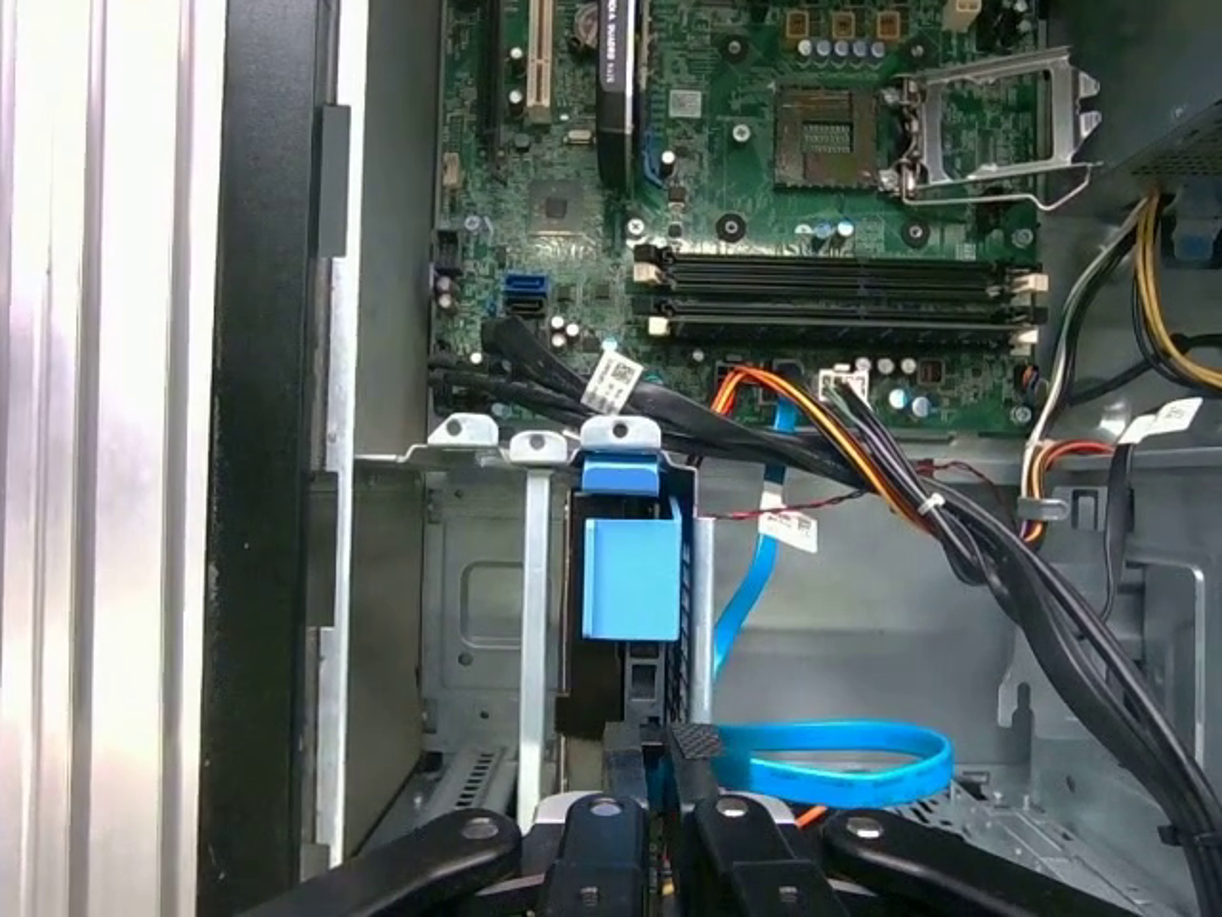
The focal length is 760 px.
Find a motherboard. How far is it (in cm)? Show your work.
Pixel: (673, 176)
Opposite edges: (438, 217), (1035, 217)
Apparent size = 1035 - 438 = 597 px
Physical size ≈ 24.1 cm
Distance = focal length · physical size / apparent size = 760 · 24.1 / 597 = 30.7 cm
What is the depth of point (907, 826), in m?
0.108
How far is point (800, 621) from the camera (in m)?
0.321
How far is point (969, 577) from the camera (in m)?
0.251
